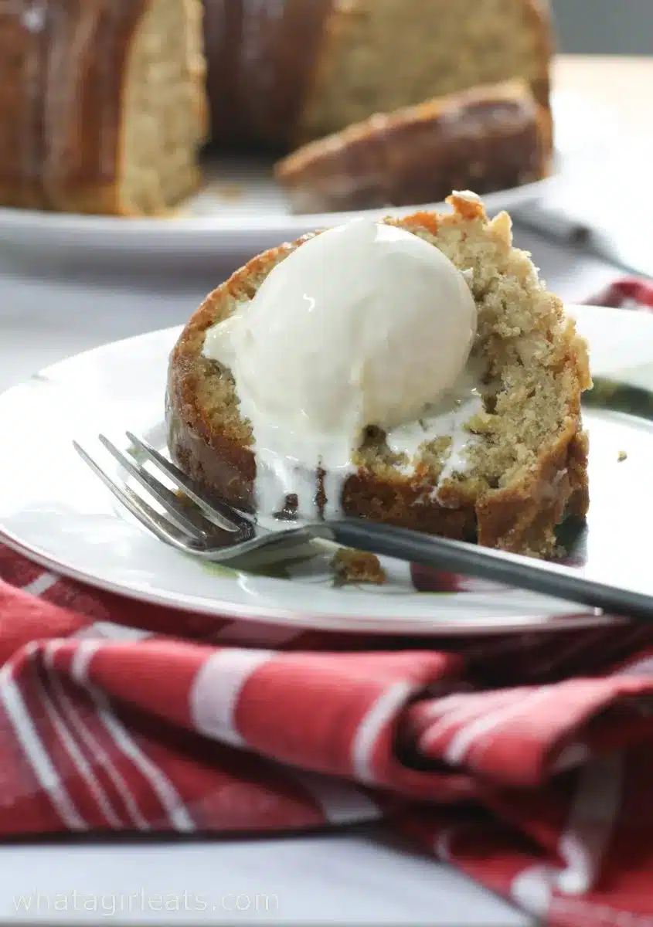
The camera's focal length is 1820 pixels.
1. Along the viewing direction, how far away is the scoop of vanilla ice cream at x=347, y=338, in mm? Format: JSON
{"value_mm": 412}
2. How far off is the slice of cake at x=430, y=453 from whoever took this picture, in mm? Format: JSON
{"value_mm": 411}
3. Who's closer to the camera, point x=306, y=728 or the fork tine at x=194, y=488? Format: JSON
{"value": "point x=306, y=728"}
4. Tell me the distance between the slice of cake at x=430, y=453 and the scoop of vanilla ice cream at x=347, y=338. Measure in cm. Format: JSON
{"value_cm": 3.2}
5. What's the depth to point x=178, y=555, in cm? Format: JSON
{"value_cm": 39.0}
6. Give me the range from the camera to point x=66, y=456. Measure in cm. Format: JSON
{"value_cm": 43.7}
